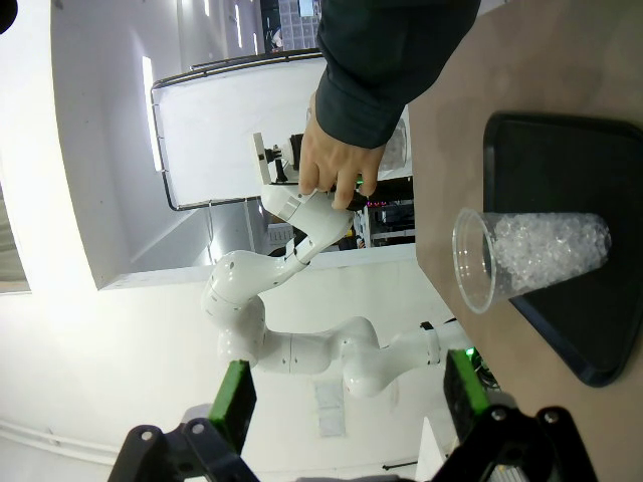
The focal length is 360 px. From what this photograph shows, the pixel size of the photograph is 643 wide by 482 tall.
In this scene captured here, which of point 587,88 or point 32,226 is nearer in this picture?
point 587,88

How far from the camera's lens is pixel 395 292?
1947mm

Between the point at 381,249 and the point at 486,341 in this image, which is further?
the point at 381,249

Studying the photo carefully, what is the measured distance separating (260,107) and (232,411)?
2.383 meters

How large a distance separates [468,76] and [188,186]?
2.220 metres

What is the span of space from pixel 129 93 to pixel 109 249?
1.341 meters

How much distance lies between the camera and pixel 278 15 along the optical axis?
21.467 ft

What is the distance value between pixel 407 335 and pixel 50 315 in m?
2.453

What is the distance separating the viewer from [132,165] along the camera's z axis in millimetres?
2586

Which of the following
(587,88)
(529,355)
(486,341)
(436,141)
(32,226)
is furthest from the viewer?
(32,226)

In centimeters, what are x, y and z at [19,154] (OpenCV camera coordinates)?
(-200.5, -65.4, 169.6)

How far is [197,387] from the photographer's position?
2198mm

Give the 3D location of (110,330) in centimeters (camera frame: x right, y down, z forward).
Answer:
(-140.8, 52.1, 205.3)

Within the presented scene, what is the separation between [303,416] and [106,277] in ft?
5.547

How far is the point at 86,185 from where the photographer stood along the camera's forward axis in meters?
1.995

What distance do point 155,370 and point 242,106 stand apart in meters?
1.870

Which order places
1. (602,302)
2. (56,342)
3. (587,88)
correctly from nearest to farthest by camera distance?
(587,88) → (602,302) → (56,342)

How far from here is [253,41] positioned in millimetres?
6736

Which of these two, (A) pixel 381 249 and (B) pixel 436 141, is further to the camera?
(A) pixel 381 249

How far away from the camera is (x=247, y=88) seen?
220.1 centimetres

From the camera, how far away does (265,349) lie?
87.3cm

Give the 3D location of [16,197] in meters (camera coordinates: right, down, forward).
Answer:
(-2.090, -0.378, 1.787)

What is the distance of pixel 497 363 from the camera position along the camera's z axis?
549mm
